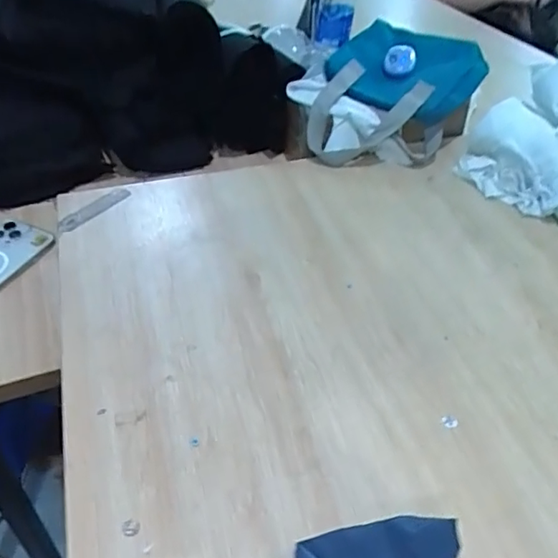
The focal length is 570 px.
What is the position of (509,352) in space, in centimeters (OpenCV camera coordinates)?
(20.6, 6.6, 51.8)

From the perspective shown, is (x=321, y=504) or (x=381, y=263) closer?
(x=321, y=504)

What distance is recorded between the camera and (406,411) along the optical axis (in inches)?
18.76

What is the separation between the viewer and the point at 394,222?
0.649 meters

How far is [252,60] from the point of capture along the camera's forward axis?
2.580ft

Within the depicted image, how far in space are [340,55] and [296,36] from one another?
0.263 m

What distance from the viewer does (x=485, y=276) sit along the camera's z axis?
59.2cm

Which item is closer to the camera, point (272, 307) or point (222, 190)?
point (272, 307)

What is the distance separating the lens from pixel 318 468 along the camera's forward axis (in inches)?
17.21

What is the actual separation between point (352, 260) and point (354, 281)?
3.0cm

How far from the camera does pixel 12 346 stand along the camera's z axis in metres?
0.557

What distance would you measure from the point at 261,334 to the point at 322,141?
0.329 m

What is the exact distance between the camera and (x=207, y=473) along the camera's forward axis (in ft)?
1.409

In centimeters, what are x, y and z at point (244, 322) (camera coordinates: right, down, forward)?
(-3.3, 4.1, 53.5)

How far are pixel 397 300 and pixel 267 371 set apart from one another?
0.156 meters

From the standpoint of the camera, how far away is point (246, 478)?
16.80 inches

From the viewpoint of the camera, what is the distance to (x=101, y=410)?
46.4 cm

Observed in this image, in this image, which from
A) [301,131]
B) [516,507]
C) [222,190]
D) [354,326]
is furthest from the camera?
[301,131]

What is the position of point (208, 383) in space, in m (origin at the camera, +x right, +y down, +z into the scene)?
(-0.061, 0.090, 0.485)

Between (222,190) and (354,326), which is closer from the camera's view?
(354,326)

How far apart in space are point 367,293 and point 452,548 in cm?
25.8

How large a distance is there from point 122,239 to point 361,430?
335 mm

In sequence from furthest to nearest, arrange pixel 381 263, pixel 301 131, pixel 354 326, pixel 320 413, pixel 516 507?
pixel 301 131 → pixel 381 263 → pixel 354 326 → pixel 320 413 → pixel 516 507
